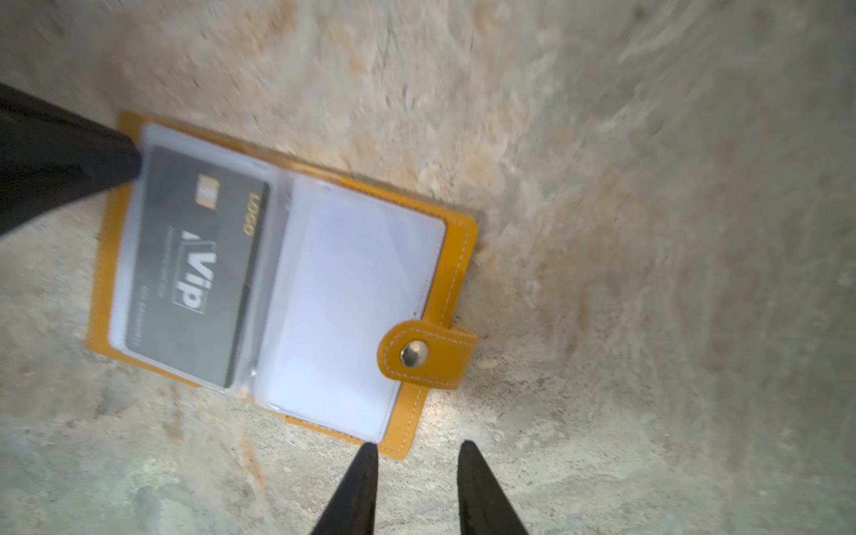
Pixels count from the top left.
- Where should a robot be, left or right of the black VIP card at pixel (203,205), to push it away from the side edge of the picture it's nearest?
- left
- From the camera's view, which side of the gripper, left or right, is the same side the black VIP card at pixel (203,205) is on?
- left
